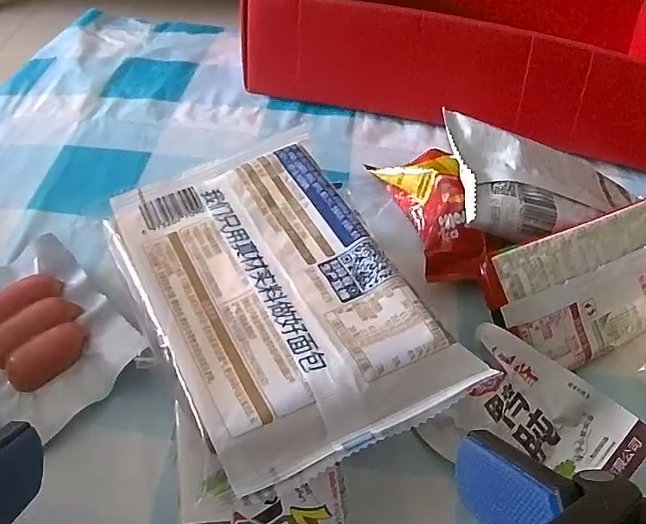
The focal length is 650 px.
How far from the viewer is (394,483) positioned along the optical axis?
0.227 metres

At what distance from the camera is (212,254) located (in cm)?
23.4

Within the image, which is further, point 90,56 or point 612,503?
point 90,56

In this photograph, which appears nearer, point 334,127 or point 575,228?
point 575,228

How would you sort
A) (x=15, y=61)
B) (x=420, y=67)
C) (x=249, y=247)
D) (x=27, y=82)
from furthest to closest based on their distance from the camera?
1. (x=15, y=61)
2. (x=27, y=82)
3. (x=420, y=67)
4. (x=249, y=247)

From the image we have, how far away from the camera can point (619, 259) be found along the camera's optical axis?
0.909 ft

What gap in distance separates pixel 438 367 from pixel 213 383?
0.072 meters

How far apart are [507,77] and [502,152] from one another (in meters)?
0.074

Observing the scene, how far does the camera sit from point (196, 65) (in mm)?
423

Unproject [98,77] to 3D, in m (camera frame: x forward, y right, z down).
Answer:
(0.405, -0.149, -0.127)

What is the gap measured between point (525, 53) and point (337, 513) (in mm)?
261

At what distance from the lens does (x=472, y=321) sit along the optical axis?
0.279 meters

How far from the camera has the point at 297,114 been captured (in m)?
0.382

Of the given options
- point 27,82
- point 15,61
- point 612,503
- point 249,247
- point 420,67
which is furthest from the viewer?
point 15,61

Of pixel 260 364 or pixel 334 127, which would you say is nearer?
pixel 260 364

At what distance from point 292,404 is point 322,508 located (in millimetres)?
40

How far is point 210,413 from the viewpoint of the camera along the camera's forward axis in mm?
190

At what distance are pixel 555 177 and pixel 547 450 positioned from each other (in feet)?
0.440

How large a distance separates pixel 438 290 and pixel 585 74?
157 mm

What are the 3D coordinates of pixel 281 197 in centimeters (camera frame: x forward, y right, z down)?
(25.0, -1.6, -2.5)

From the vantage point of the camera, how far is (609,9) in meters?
0.459

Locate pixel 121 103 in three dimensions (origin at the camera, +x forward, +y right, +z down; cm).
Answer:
(38.4, -12.5, -10.1)

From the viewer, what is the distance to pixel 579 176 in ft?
1.020
